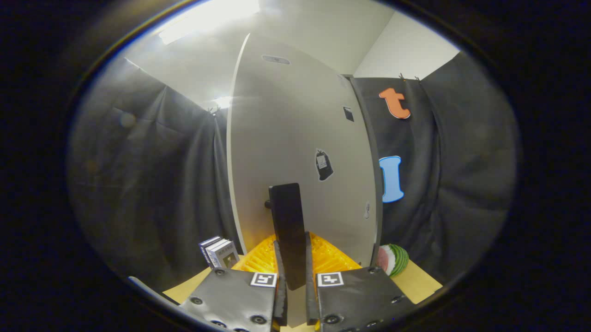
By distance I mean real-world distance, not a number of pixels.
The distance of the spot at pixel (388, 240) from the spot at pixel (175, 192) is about 133.8 centimetres.
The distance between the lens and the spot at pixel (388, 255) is 48.1 centimetres.
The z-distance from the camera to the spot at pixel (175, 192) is 64.0 centimetres.
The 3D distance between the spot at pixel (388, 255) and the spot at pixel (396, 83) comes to 117.7 centimetres.
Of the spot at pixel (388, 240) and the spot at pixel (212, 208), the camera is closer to the spot at pixel (388, 240).
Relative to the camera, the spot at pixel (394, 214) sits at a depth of 74.2 centimetres.
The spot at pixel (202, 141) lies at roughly 88.0 centimetres from the camera.
